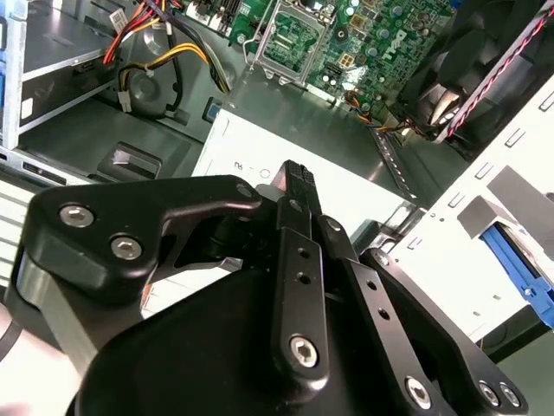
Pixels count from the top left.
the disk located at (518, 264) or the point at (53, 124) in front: the point at (53, 124)
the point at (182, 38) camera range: 31.2 centimetres
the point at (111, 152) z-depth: 21.5 centimetres
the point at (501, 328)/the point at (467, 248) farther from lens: the point at (501, 328)
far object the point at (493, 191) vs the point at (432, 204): the point at (493, 191)
